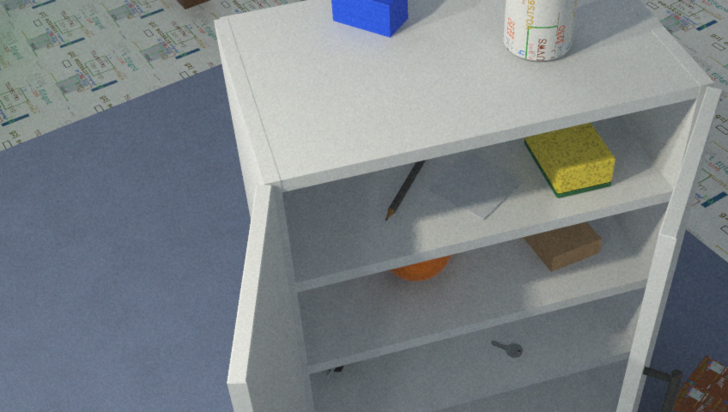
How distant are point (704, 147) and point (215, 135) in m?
1.056

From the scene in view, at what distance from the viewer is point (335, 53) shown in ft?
3.135

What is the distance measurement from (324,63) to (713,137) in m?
2.000

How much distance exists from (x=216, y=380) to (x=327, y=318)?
0.355m

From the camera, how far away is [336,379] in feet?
3.816

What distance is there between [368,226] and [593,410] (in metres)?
0.489

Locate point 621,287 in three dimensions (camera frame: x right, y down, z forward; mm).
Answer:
(285, 91, 1076)

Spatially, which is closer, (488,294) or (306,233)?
(306,233)

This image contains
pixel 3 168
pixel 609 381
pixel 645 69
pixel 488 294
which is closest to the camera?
pixel 645 69

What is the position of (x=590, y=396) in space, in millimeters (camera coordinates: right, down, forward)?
(300, 252, 1286)

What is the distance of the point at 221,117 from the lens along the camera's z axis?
69.43 inches

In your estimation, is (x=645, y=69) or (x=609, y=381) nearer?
(x=645, y=69)

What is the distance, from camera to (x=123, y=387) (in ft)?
4.427

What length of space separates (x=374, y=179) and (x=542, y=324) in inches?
13.09

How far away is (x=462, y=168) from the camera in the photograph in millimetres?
1021

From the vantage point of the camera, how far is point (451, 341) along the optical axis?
119.6 cm

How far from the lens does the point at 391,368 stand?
117.1 cm

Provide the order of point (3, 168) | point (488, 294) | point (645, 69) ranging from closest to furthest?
point (645, 69)
point (488, 294)
point (3, 168)

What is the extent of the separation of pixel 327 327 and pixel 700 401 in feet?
1.617

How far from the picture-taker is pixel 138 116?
1.777 m

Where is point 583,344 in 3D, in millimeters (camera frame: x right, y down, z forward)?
(267, 169, 1183)

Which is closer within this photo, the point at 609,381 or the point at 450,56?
the point at 450,56

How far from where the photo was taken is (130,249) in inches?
60.55
